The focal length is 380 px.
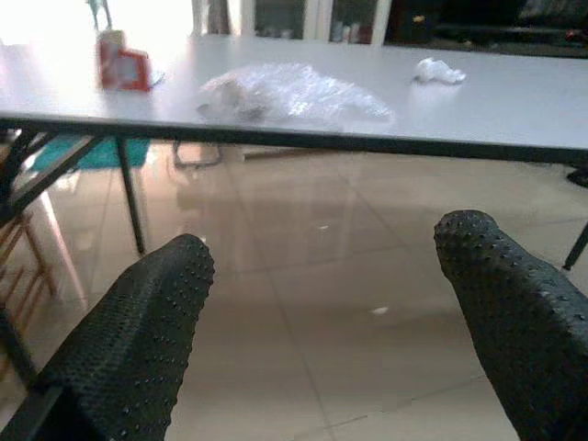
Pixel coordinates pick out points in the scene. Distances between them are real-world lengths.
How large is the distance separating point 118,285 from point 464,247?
0.08 m

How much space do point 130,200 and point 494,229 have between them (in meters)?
1.11

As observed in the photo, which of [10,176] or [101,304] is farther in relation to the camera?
[10,176]

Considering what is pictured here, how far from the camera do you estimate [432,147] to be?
1.302ft

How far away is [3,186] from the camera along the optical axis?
0.54m

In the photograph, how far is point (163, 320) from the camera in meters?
0.07

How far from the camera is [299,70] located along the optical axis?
0.44 metres

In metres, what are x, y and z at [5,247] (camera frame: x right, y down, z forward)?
(-0.862, 0.078, 1.091)

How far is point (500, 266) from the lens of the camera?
75 millimetres

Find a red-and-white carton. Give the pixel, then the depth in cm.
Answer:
(124, 66), 43.1 cm

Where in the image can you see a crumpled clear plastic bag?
(289,92)

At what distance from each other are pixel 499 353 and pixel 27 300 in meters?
1.15

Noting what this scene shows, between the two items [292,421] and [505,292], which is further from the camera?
[292,421]

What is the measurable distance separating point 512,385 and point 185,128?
0.36m

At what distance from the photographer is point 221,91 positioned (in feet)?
1.29

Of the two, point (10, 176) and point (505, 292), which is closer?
point (505, 292)

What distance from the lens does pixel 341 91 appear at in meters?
0.43

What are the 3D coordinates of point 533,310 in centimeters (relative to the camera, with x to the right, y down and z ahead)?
(4.1, 1.6, 6.4)

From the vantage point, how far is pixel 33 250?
90.6cm

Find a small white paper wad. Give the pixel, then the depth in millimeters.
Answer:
(439, 70), 603 millimeters
